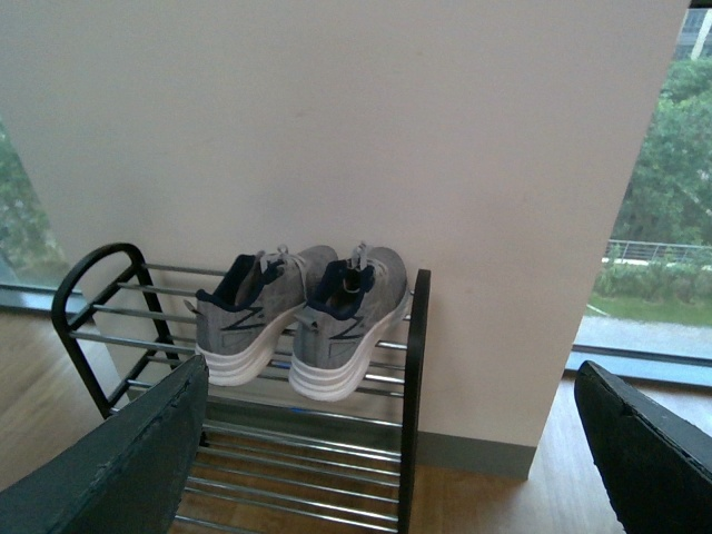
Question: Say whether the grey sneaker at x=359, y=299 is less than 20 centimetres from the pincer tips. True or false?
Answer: false

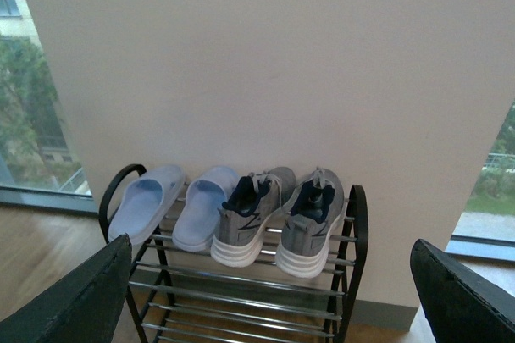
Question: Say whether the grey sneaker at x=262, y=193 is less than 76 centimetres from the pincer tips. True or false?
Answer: true

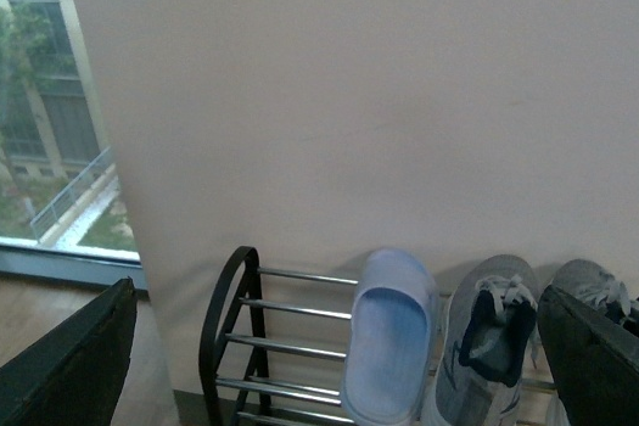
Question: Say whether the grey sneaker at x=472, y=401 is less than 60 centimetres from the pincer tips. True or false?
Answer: true

